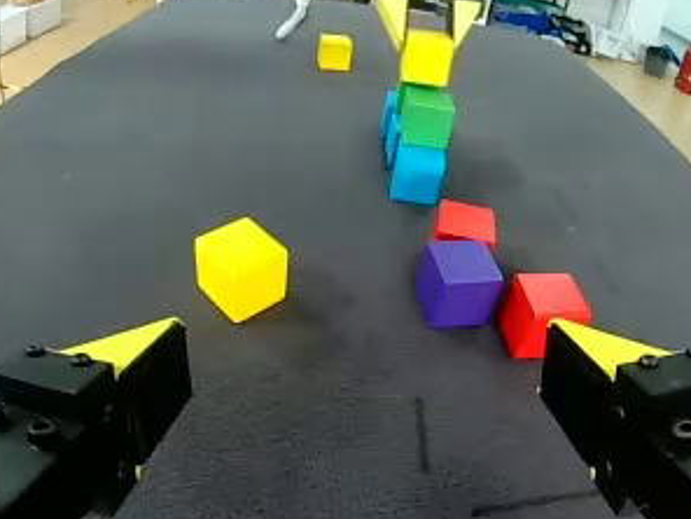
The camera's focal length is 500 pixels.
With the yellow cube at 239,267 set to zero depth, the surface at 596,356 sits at -12 cm.
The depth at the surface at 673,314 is 25 cm.
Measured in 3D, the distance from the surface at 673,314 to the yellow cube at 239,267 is 25 cm.
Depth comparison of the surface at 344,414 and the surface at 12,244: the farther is the surface at 12,244.
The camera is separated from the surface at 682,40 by 377 cm.
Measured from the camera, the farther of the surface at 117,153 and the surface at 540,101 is the surface at 540,101.
